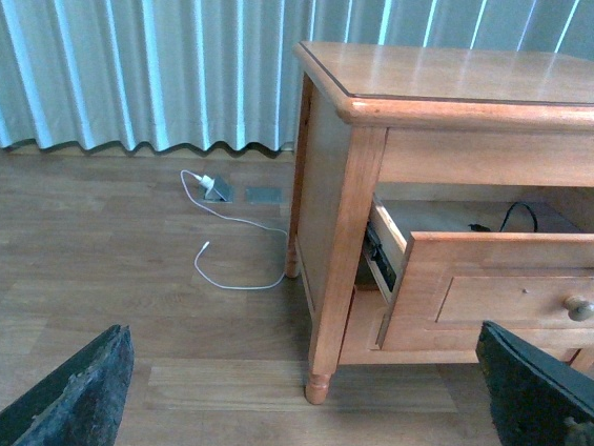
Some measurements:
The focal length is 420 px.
Laterally, the round wooden knob at <580, 309> lies away from the gripper tips by 31.6 cm right.
